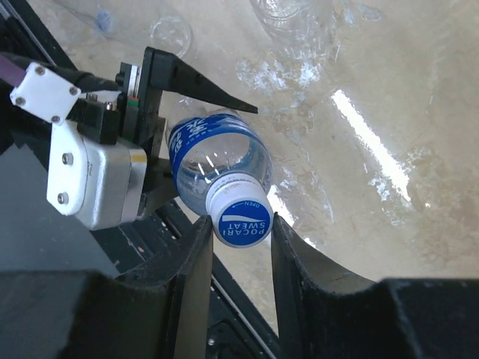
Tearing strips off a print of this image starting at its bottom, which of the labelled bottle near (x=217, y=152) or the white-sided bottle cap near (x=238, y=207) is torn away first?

The white-sided bottle cap.

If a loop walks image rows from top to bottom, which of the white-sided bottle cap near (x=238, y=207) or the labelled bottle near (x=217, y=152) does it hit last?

The white-sided bottle cap.

